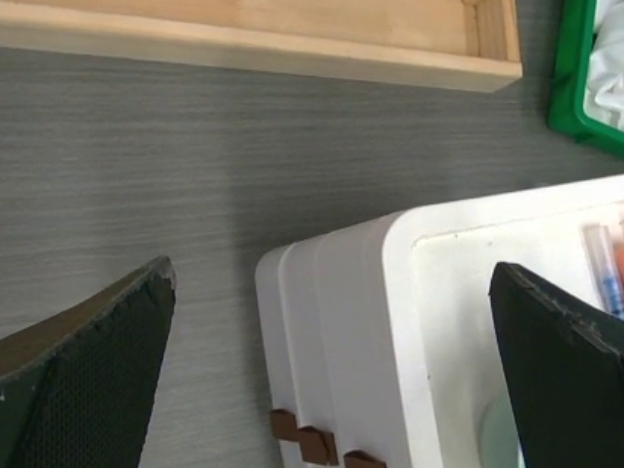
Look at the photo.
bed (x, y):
not in view
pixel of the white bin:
(367, 330)
